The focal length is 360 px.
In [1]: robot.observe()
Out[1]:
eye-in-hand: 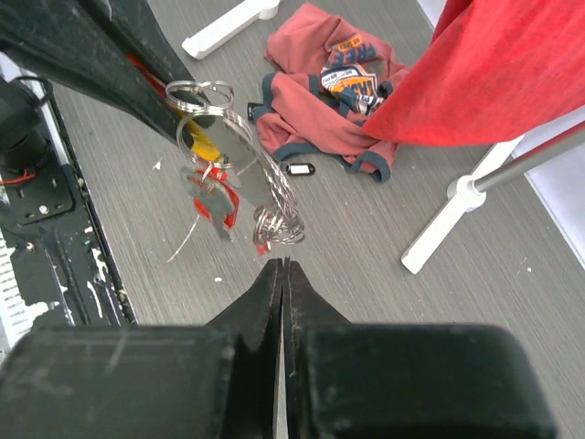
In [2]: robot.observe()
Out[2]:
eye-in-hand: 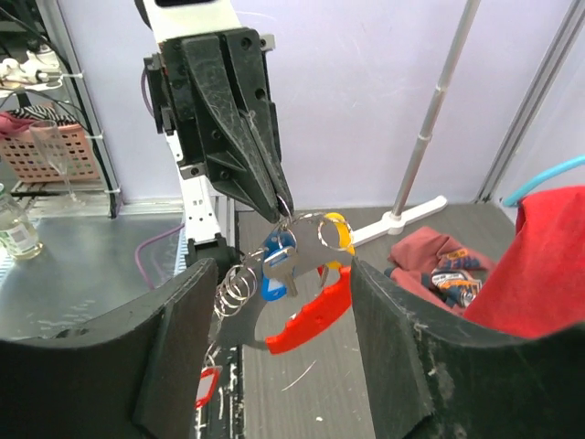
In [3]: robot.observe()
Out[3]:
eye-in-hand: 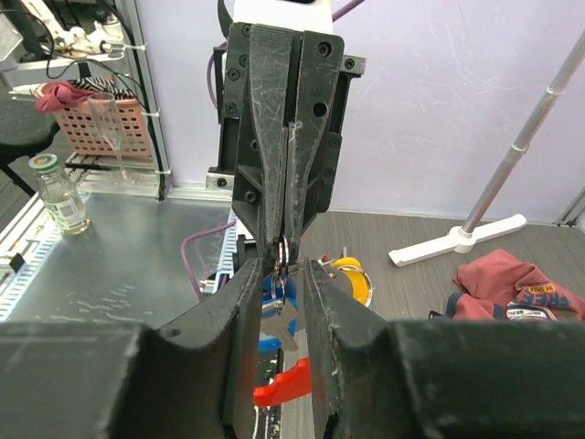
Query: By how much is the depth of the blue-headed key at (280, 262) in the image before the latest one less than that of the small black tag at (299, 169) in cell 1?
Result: 0.343 m
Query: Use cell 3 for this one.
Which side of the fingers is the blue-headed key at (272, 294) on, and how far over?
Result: 0.004 m to the left
